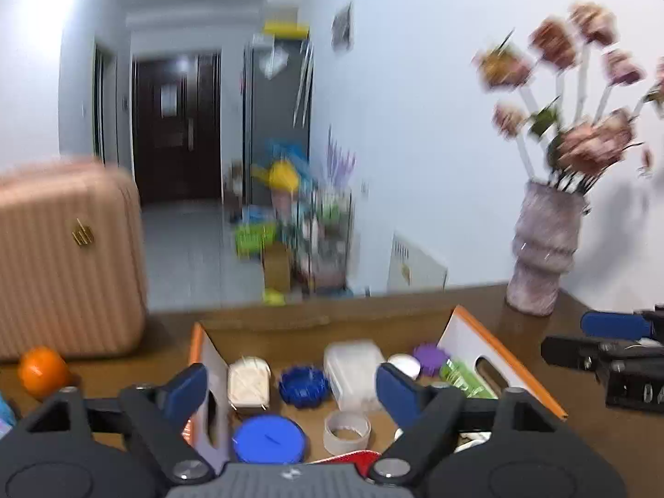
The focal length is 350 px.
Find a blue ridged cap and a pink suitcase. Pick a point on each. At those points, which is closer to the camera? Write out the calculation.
Blue ridged cap: pixel (304, 386), depth ≈ 36.3 cm
Pink suitcase: pixel (40, 262), depth ≈ 32.7 cm
Compare the depths: 32.7 < 36.3
Answer: pink suitcase
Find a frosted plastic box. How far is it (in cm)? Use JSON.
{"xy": [352, 373], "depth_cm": 35.5}
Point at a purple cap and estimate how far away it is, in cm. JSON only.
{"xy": [431, 359], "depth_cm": 40.7}
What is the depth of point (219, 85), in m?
3.934
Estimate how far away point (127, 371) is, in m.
0.396
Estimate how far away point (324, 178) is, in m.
2.486
